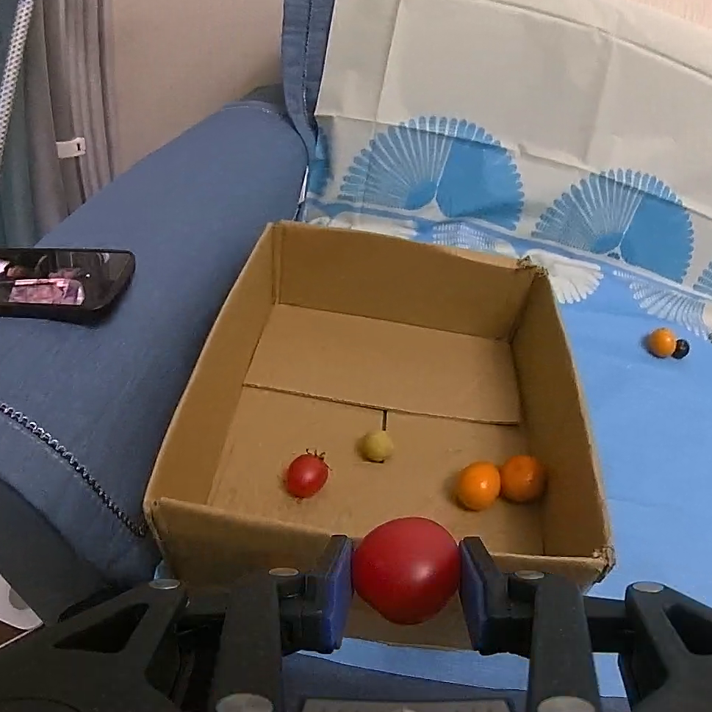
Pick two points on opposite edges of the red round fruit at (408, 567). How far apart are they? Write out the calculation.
Real size ≈ 2.8 cm
Edge pixels: (367, 534), (448, 600)
Size in pixels = √((448 − 367)² + (600 − 534)²) = 104 px
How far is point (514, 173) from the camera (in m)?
0.741
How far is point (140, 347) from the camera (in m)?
0.365
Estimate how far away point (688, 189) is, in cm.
72.7
